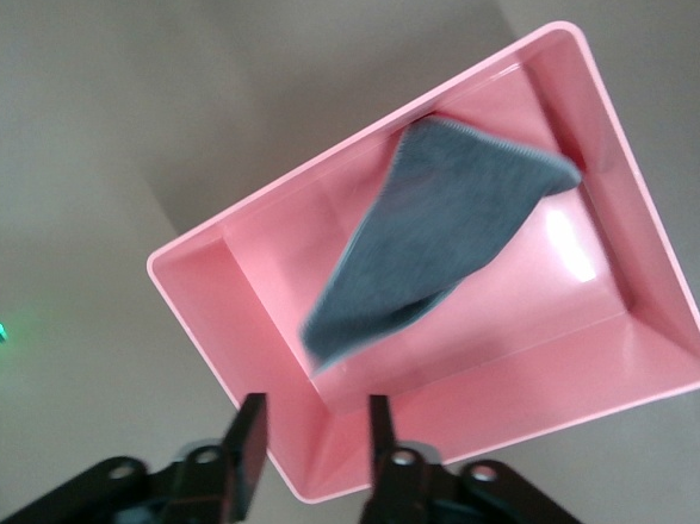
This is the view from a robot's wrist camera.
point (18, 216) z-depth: 0.470 metres
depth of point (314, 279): 0.427 metres
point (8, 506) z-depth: 0.620 metres
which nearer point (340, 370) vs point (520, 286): point (520, 286)
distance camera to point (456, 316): 0.412 metres
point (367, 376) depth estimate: 0.449 metres
